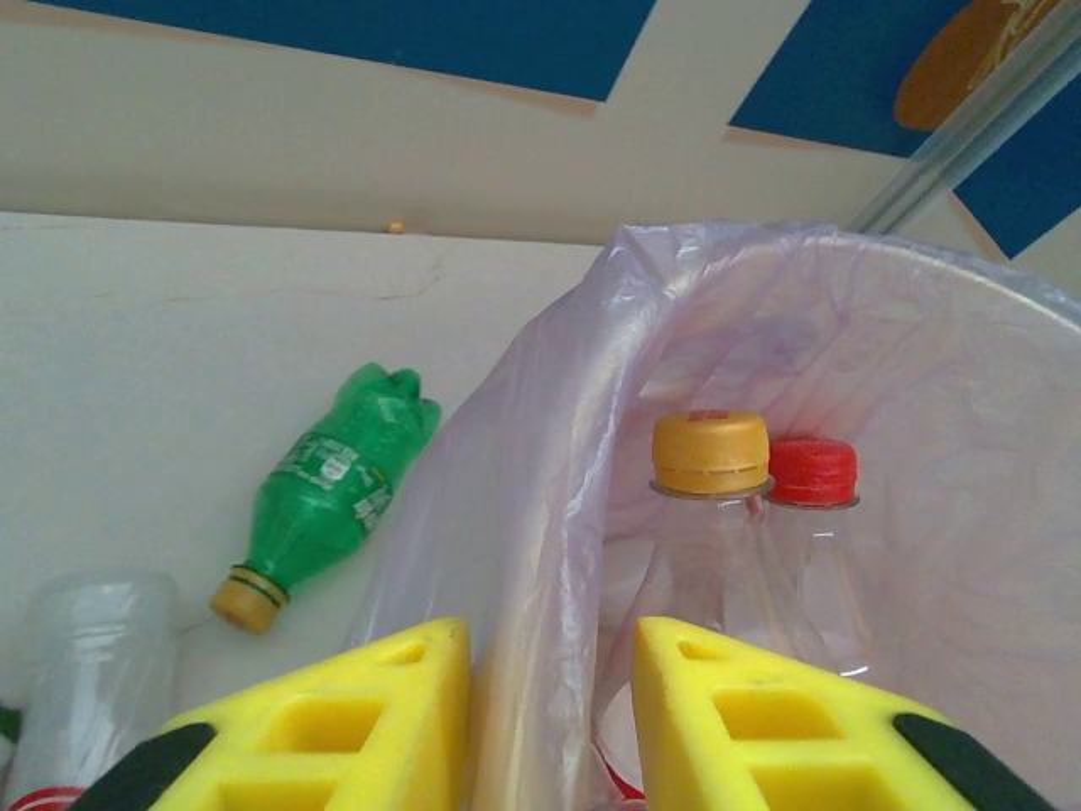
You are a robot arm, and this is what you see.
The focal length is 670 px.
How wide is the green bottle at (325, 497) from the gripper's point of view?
Roughly 5.8 centimeters.

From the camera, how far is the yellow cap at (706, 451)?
Close to 17.4 centimeters.

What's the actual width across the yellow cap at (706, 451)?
Maybe 3.0 centimeters.

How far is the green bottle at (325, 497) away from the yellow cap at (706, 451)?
It comes to 22.2 centimeters.

